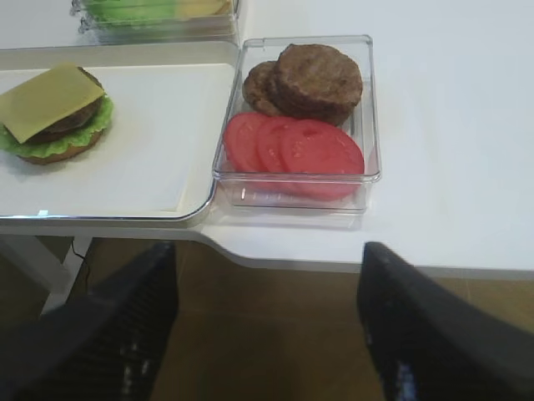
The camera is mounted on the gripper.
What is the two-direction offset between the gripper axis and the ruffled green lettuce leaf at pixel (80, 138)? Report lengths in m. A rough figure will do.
Left: 0.18 meters and down: 0.04 meters.
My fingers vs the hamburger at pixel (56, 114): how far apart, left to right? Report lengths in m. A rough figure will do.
Left: 0.20 meters.
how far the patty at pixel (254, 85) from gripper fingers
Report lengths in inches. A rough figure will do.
12 inches.
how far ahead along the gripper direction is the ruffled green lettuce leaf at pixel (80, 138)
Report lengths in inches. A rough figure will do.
12 inches.
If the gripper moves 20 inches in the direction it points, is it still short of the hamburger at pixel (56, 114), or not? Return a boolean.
False
